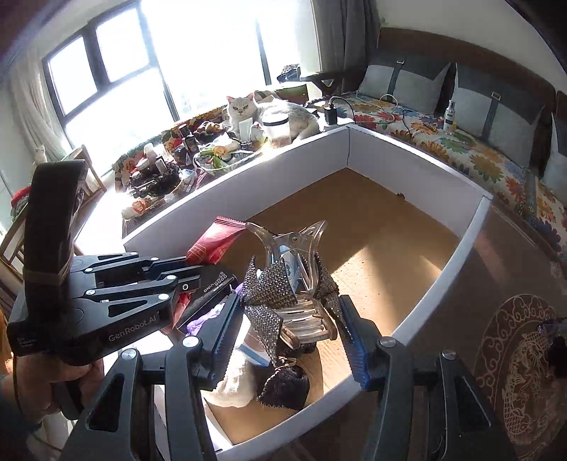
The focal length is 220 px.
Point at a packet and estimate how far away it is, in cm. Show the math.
Position in the image: (216, 241)
Opposite edges: (204, 232), (226, 251)
Size in pixels = √((226 - 204)² + (251 - 232)²) = 29 px
Actual size ≈ 2.6 cm
Distance = focal length × actual size / size in pixels = 220 × 2.6 / 29 = 19.7 cm
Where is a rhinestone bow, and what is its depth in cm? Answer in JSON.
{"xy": [274, 285], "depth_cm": 12.3}
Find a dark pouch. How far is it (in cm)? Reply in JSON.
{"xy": [287, 385], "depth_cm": 17.7}
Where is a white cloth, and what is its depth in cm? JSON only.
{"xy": [234, 387], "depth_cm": 18.0}
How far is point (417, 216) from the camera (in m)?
0.334
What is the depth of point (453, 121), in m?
0.661
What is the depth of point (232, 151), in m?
0.609
